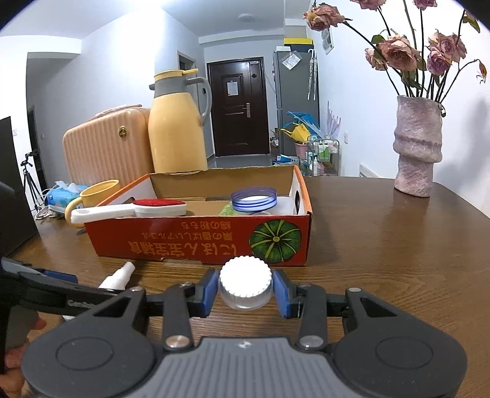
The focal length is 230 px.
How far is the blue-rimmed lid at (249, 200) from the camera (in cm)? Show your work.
Actual span ≈ 6.5 cm
Edges: (231, 203), (276, 196)
Span in the image = sqrt((276 - 231)^2 + (203 - 196)^2) = 46 px
Depth = focal length * actual span / span in the image = 230 * 6.5 / 46 = 32.5 cm
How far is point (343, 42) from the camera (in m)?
1.24
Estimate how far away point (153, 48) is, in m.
2.06
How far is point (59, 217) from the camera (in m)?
0.49
